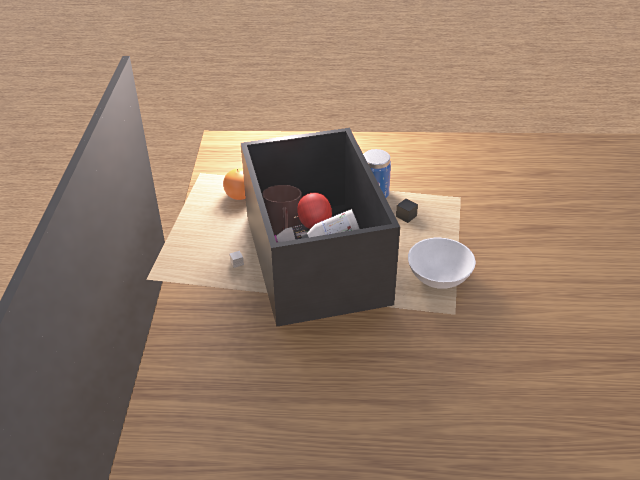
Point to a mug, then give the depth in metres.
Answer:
(282, 210), 1.722 metres

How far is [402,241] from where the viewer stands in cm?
178.0

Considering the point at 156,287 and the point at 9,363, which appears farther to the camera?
the point at 156,287

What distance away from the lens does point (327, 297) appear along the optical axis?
155.4 cm

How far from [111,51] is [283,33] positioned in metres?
1.017

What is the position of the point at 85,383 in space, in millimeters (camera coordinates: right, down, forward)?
(-536, 328, 1707)

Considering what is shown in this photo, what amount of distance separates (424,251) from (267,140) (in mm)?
441

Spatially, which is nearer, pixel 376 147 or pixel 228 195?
pixel 228 195

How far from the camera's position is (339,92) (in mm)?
3954

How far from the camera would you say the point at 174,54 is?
14.133ft

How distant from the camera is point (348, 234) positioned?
145.9 cm

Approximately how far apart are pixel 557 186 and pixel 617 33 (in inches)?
117.34

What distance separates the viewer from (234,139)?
6.983 feet

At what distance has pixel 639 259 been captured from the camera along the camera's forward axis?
172.4 centimetres

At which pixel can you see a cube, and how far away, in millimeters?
(406, 210), 1813 millimeters

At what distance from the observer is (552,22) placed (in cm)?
458.6

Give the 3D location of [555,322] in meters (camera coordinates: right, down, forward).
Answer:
(0.497, 0.174, 1.576)

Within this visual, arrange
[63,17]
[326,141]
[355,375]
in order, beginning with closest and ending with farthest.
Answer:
[355,375], [326,141], [63,17]

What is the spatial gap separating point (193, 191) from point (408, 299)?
65.8 cm
